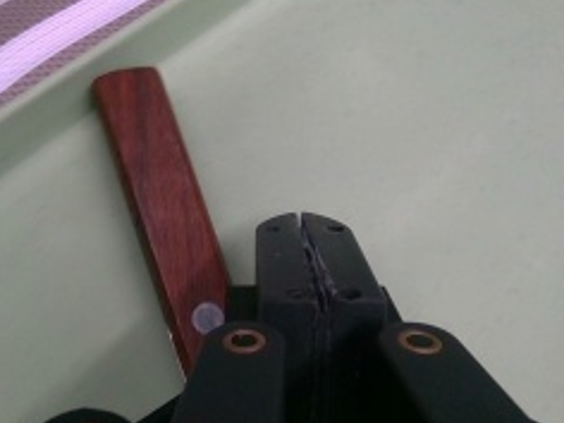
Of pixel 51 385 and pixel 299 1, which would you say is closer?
pixel 51 385

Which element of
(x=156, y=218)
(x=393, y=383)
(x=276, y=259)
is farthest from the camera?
(x=156, y=218)

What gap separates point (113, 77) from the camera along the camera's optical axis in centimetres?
12.2

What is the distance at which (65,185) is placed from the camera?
0.378 ft

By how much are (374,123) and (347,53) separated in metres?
0.023

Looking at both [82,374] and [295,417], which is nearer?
[295,417]

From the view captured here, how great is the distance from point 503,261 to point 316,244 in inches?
2.44

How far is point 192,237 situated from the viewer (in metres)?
0.111

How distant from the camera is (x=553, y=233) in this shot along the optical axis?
13.5cm

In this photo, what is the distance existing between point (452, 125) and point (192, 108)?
70mm

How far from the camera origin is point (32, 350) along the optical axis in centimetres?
9.9

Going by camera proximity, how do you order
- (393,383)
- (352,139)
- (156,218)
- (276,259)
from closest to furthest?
(393,383), (276,259), (156,218), (352,139)

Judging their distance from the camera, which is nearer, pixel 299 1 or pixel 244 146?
pixel 244 146

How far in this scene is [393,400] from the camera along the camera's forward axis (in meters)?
0.066

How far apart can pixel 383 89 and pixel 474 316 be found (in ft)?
0.212

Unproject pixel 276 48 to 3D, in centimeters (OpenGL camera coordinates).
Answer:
(-0.2, 4.5, -14.4)

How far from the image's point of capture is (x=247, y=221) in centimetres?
12.0

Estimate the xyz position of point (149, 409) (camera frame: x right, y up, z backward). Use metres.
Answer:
(-0.026, -0.039, -0.099)

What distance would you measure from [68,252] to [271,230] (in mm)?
46

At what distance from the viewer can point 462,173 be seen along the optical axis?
0.453 ft

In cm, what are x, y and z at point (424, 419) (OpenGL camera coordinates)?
(1.6, -2.3, -5.7)

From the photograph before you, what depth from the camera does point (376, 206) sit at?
5.06 inches

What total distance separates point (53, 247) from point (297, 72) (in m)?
0.077
